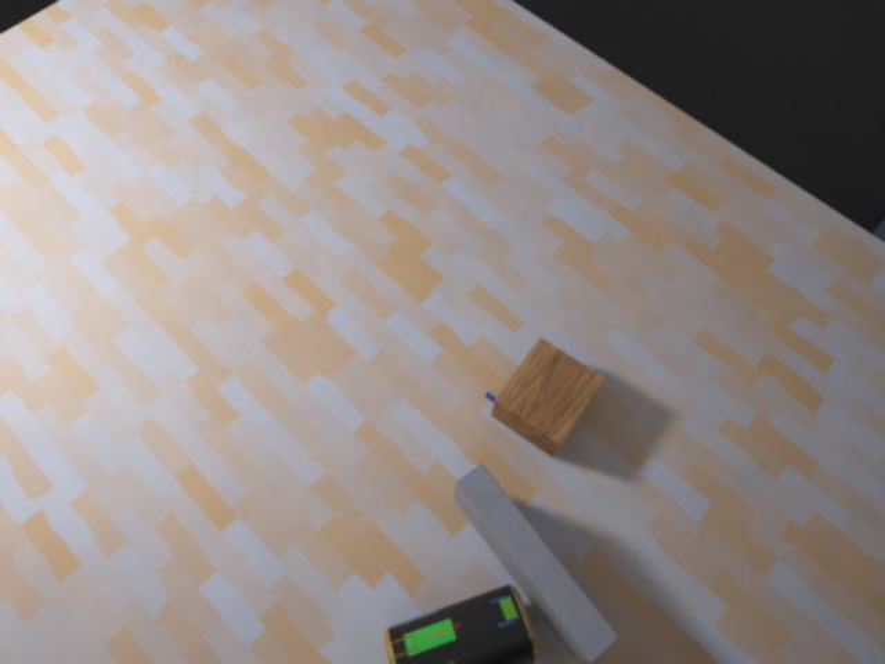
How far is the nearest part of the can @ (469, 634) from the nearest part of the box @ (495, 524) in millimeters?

7

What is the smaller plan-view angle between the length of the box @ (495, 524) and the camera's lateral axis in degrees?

53

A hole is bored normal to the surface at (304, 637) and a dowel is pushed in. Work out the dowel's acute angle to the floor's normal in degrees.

0

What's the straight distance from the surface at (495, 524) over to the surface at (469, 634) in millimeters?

91

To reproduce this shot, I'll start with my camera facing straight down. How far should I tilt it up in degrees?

24

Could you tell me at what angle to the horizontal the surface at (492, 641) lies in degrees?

9

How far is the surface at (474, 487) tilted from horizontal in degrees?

0

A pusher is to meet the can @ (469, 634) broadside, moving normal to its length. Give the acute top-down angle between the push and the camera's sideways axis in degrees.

72

